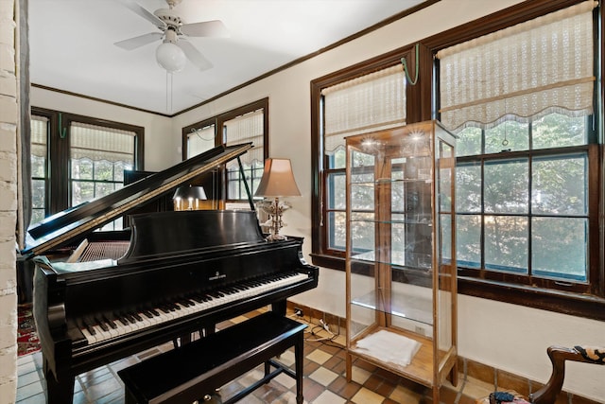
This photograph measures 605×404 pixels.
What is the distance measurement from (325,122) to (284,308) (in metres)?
1.93

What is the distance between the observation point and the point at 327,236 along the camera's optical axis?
9.82 feet

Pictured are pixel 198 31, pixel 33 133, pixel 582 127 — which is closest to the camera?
pixel 582 127

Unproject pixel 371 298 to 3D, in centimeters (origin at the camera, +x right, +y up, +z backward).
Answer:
(58, -82, -235)

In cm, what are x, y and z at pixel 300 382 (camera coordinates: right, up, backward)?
(-1, -112, -172)

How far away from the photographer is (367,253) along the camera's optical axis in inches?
92.0

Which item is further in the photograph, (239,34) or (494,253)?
(239,34)

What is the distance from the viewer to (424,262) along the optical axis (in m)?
2.10

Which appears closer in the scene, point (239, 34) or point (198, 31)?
point (198, 31)

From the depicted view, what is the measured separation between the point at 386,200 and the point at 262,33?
202cm

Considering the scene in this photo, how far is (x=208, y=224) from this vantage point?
1.80m

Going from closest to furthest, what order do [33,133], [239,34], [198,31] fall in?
[198,31], [239,34], [33,133]

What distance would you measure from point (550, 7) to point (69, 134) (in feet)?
18.9

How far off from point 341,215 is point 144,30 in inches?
107

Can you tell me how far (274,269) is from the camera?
2.06m

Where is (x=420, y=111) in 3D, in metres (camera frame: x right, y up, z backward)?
(0.99, 0.76, -2.31)

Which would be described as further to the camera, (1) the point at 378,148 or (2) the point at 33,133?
(2) the point at 33,133

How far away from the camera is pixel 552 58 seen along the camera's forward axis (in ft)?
5.83

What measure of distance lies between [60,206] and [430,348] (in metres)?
5.24

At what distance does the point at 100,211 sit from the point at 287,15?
2.18 meters

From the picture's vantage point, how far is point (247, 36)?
2.77 metres

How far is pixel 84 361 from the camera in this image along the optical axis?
3.60 feet

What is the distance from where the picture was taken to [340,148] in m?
2.88
